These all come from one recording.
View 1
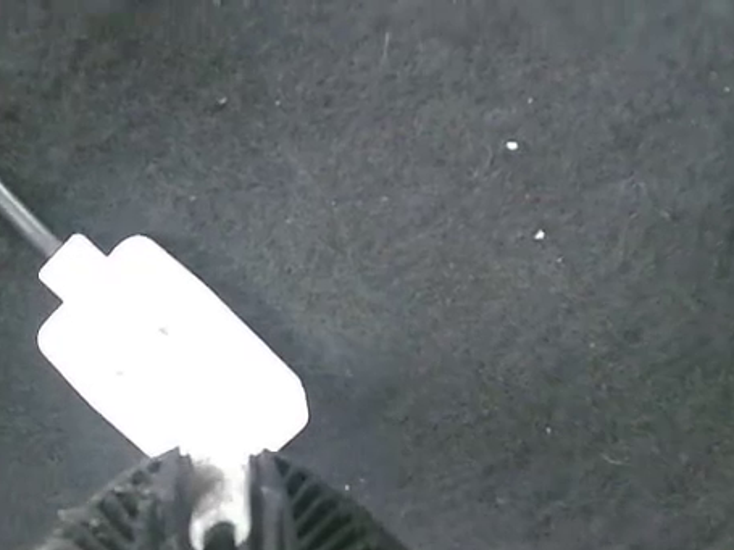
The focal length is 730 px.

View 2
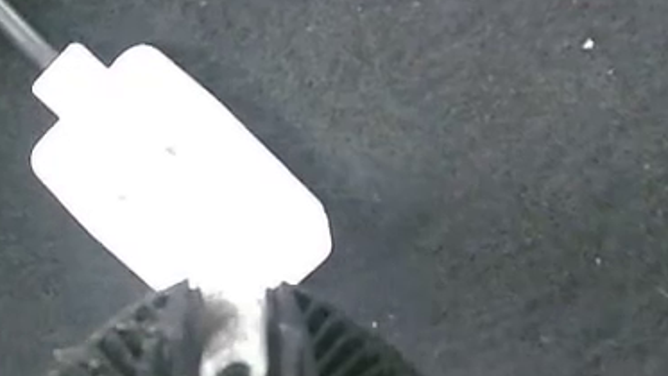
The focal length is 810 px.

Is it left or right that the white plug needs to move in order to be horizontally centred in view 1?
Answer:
right
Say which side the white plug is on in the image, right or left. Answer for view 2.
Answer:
left
